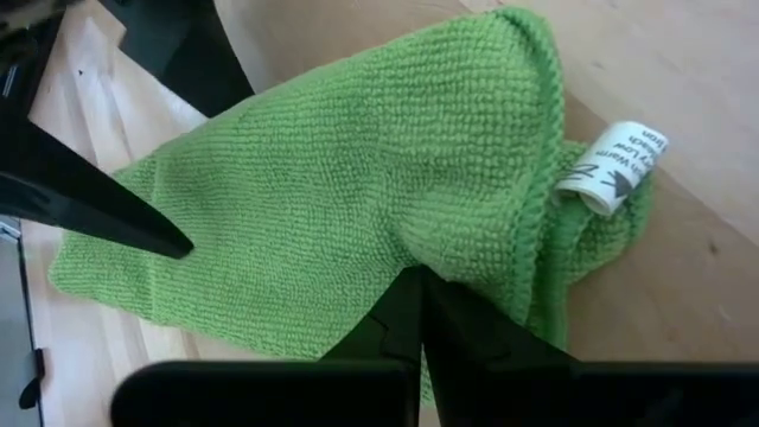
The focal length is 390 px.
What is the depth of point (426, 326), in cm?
8.9
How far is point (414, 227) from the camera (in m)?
0.098
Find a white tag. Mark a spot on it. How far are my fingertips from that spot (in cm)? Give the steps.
Where the fingertips would meet: pixel (417, 282), depth ≈ 10.9 cm
White tag: pixel (616, 169), depth ≈ 8.0 cm
Ahead = object depth - fingertip depth = 8.0 - 10.9 = -2.9 cm
Right of the fingertips ≈ 3.9 cm
Down from the fingertips ≈ -2.9 cm
Straight-line distance = √(ahead² + right² + down²) = √((-2.9)² + 3.9² + (-2.9)²) = 5.7 cm
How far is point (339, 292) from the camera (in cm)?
12.3
